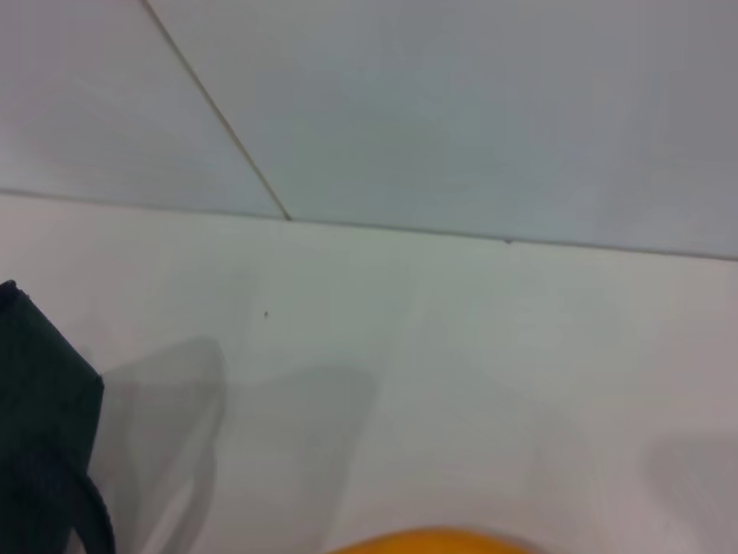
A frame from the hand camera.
Question: Going by depth from the camera, is pixel [65, 302] the nearer one relative to pixel [554, 425]? (Y/N)
Answer: N

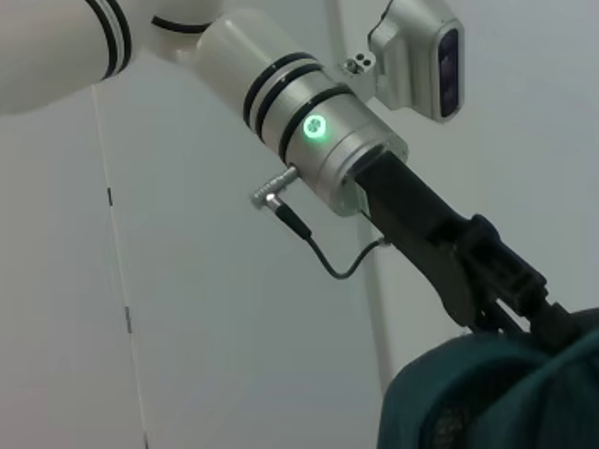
Question: Going by depth from the camera, is pixel [504, 128] the nearer one relative to pixel [210, 208]? (Y/N)
Answer: Y

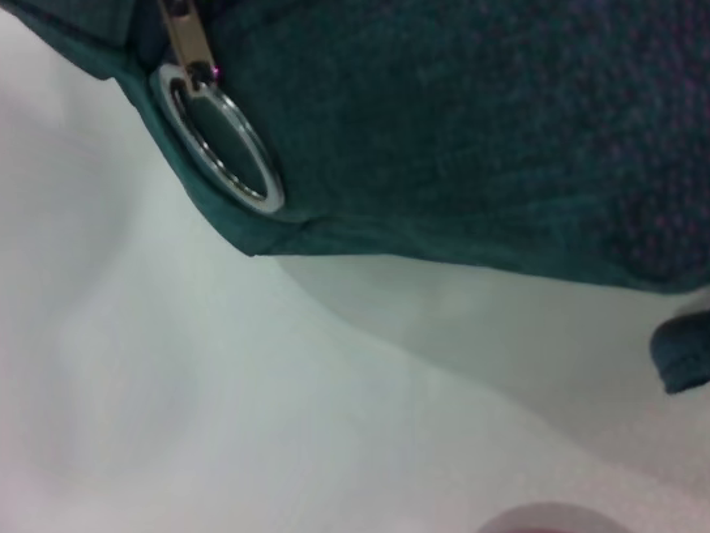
Question: Going by depth from the camera, is pixel [110, 110] the nearer one relative to pixel [581, 331]? (Y/N)
Answer: N

